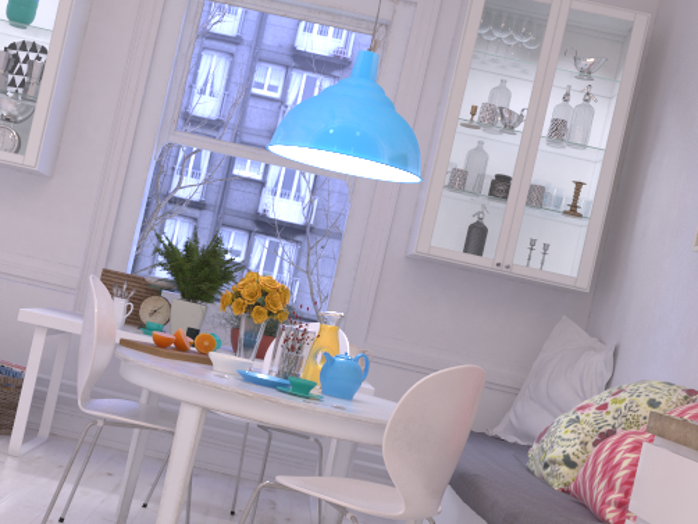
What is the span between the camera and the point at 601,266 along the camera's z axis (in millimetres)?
6185

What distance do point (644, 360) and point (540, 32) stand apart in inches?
64.4

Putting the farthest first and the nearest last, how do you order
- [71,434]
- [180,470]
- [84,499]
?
[71,434], [84,499], [180,470]

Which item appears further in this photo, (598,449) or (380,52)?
(380,52)

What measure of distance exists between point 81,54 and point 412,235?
73.9 inches

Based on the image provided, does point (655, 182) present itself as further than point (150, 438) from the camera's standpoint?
No

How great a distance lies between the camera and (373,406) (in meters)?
3.94

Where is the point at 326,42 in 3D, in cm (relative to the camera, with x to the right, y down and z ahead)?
(-12, -112, 631)

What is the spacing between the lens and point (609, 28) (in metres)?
5.83

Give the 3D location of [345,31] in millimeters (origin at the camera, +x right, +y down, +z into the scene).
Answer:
(-22, -1172, 6314)

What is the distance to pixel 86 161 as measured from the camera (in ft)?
19.9

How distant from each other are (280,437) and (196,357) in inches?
82.8

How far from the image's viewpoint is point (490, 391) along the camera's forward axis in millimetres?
6152

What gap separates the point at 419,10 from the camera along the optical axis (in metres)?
6.19

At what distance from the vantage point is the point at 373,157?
13.6 ft

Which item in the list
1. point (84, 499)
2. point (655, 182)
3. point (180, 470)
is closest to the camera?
point (180, 470)

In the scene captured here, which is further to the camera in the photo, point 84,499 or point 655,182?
point 655,182

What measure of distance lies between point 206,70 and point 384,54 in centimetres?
90

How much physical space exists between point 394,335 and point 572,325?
0.85 metres

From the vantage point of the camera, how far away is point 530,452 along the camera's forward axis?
4535 millimetres

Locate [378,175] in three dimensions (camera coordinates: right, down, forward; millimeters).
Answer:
(108, -320, 4625)

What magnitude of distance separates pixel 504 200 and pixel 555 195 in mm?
236

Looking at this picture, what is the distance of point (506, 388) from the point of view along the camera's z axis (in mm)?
6144
